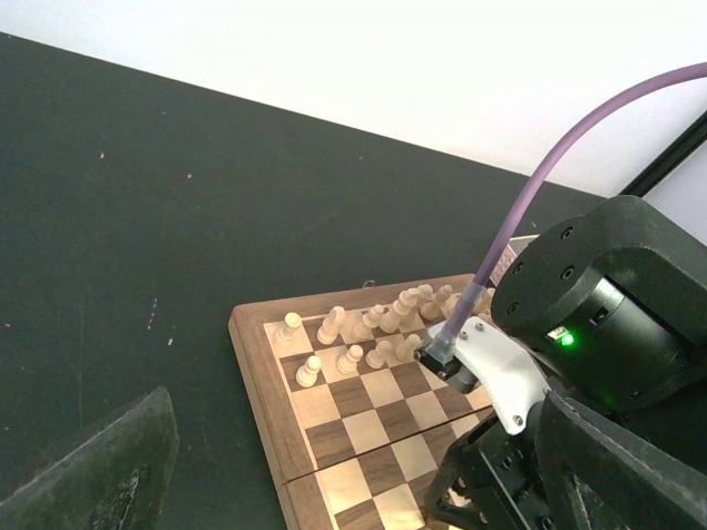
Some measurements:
Operator: How far is pixel (149, 382) from me, looking through this camera? Measure in cm.
Robot: approximately 31.8 centimetres
Operator: Pixel (601, 159) — depth? Measure in cm.
Robot: approximately 85.6 centimetres
Operator: How far off is pixel (262, 85) from whoever took this picture? Measure in cm.
Robot: approximately 64.6 centimetres
Operator: Please determine whether pixel (587, 414) is closer to the camera than pixel (406, 87).
Robot: yes
Operator: Next: pixel (32, 300) or pixel (308, 187), which is closer to the camera?
Robot: pixel (32, 300)
